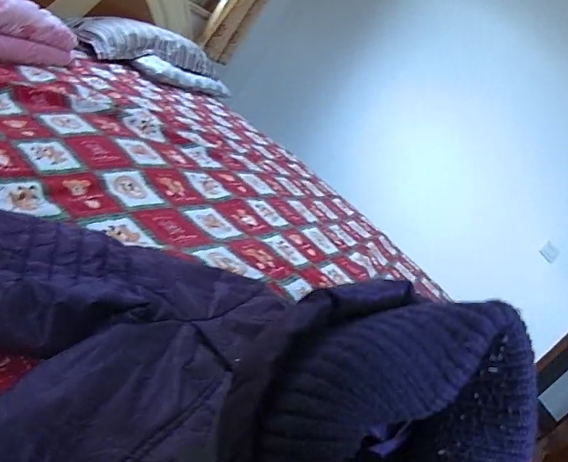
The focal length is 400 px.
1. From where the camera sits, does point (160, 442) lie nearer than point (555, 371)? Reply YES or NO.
YES
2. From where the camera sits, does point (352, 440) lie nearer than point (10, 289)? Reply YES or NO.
YES
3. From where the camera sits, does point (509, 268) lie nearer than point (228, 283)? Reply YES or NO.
NO
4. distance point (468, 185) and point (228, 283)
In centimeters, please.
195.1
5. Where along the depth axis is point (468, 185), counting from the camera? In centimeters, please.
202.8
